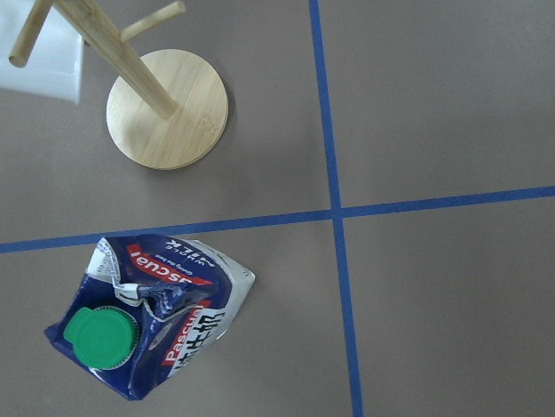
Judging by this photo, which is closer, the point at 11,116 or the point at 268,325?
the point at 268,325

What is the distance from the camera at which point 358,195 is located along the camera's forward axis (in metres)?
0.418

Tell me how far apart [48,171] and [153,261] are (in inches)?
9.97

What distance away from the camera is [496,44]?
435 mm

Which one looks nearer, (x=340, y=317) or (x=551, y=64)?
(x=340, y=317)

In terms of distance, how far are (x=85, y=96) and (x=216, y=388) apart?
330 mm

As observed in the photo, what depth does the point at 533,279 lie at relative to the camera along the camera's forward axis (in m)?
0.402

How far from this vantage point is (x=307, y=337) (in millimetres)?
402

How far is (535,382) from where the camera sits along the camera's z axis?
389mm

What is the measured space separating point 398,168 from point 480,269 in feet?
0.419

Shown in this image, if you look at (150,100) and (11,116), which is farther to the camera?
(11,116)

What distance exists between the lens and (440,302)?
0.402 m

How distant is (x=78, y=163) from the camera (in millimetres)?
431

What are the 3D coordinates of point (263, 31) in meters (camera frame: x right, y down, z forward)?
(-0.015, -0.190, 0.445)

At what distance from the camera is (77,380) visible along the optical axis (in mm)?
402

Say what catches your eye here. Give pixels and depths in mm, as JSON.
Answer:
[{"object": "milk", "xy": [153, 316], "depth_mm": 214}, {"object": "wooden cup tree", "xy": [168, 107], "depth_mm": 410}]

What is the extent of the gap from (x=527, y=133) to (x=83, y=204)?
46.2 cm

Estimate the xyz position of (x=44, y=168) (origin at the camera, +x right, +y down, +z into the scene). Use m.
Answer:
(-0.243, -0.042, 0.432)
